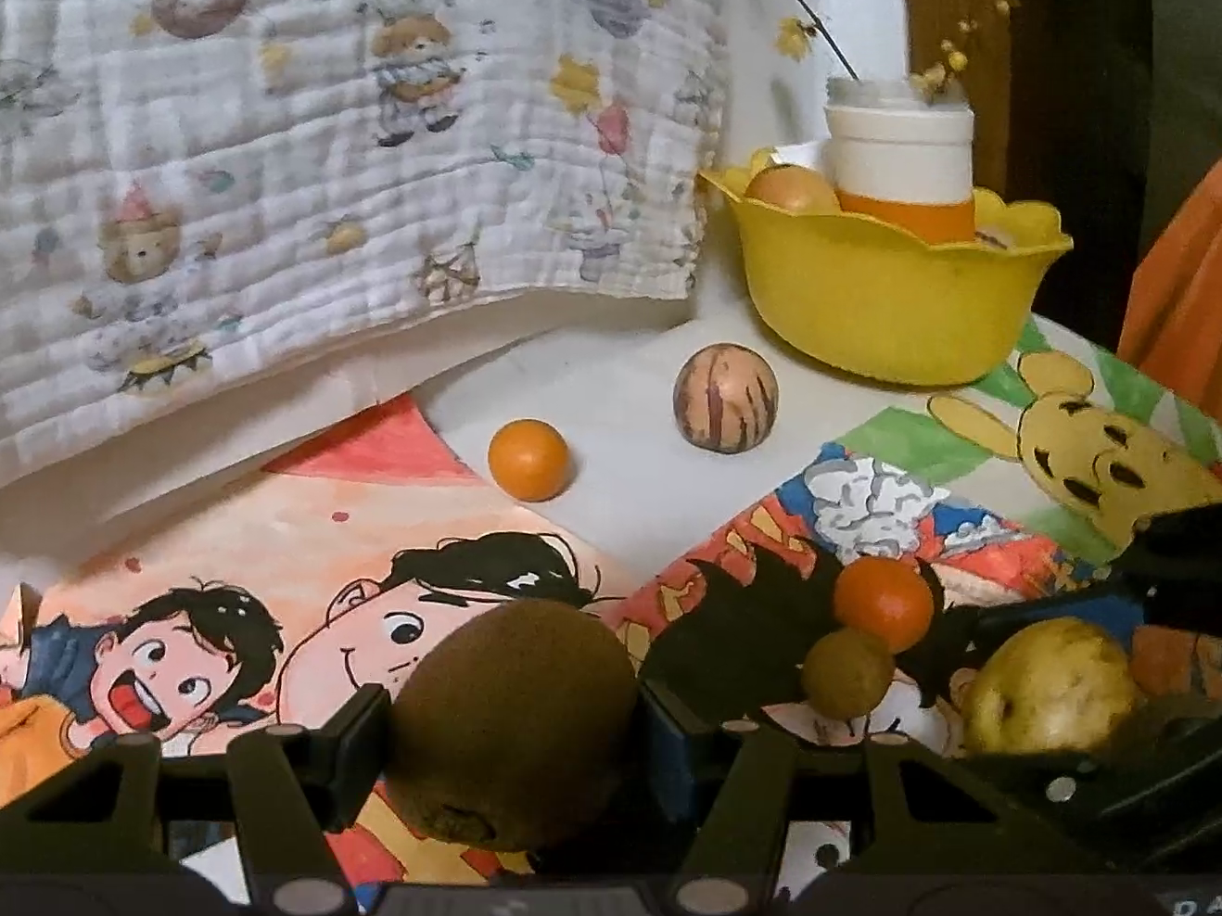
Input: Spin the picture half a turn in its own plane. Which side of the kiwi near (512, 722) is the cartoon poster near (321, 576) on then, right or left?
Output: right
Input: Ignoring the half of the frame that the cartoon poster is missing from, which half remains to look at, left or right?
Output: left
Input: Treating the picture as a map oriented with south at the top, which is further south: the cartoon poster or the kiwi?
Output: the cartoon poster
